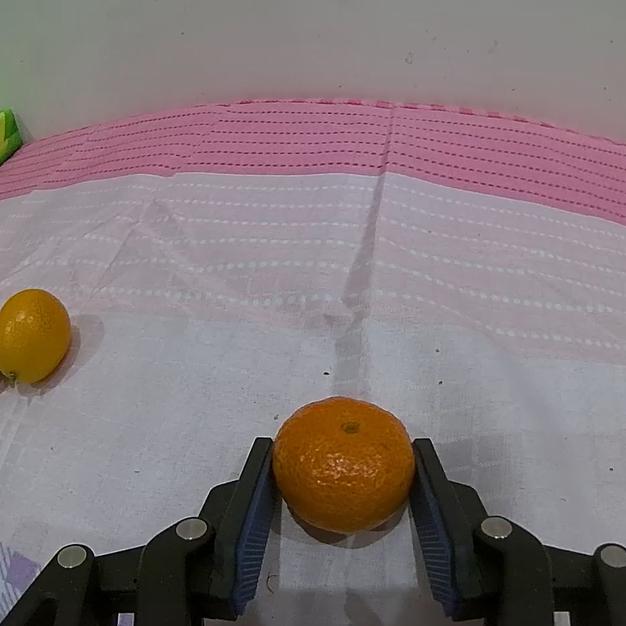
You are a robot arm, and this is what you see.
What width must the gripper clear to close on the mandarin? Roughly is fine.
approximately 4 centimetres
